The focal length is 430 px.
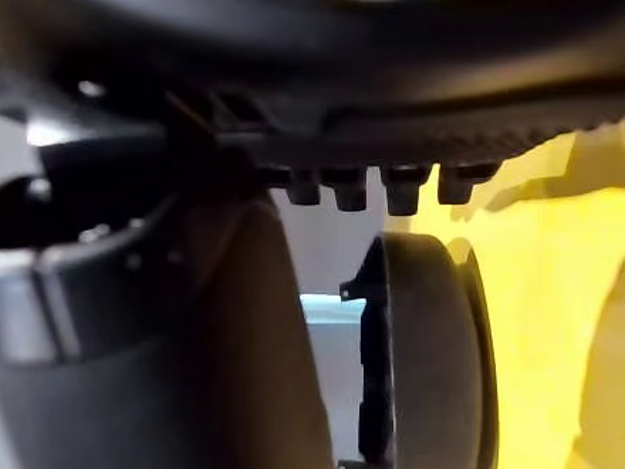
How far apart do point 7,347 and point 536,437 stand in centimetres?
12.1

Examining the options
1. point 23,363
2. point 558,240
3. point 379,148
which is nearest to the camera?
point 23,363

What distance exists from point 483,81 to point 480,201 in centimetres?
10.8

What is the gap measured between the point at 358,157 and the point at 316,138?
11 mm

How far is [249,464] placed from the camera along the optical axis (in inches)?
2.31

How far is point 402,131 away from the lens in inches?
2.50

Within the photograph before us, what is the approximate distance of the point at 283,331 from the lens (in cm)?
7.0

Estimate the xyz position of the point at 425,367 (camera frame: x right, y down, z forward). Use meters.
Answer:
(0.038, 0.045, 0.143)

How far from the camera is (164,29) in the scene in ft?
0.162

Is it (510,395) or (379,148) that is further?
(510,395)

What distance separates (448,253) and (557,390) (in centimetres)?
7.1

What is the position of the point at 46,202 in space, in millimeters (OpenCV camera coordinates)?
(-33, -4, 55)

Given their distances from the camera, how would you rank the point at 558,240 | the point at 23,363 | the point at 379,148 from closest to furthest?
the point at 23,363 → the point at 379,148 → the point at 558,240

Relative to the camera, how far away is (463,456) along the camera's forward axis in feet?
0.470

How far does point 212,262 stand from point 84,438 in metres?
0.024

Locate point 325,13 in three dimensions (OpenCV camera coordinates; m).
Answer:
(0.002, -0.025, 0.048)

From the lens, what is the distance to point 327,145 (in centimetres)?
6.7

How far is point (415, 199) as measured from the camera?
0.436ft

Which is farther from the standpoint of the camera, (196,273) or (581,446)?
(581,446)

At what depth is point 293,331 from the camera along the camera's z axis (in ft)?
0.239

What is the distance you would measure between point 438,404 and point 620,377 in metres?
0.068

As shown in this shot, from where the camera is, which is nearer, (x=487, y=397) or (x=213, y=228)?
(x=213, y=228)

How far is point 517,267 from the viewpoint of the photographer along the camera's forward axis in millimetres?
125
